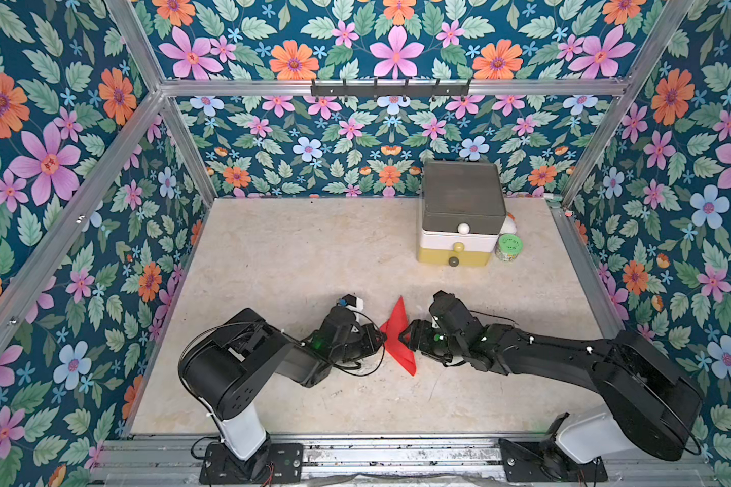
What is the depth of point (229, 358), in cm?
50.1
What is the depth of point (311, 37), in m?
0.863
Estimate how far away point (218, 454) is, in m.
0.759
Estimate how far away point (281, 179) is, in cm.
120.8
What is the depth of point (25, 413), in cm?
61.5
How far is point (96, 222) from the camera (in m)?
0.774
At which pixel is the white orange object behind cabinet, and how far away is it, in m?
(510, 225), 1.095 m
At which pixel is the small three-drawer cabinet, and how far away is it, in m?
(463, 210), 0.918 m
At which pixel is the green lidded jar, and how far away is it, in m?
(509, 247), 1.045 m
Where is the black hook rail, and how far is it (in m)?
(344, 89), 0.946 m
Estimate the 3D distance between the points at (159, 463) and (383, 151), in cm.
94.1
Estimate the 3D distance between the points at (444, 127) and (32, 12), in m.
0.899
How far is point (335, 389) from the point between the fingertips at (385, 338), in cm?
17.0
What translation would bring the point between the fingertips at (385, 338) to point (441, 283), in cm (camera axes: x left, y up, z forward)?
-15.9, 12.3, 10.5
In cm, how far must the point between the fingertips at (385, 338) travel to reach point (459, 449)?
28.3
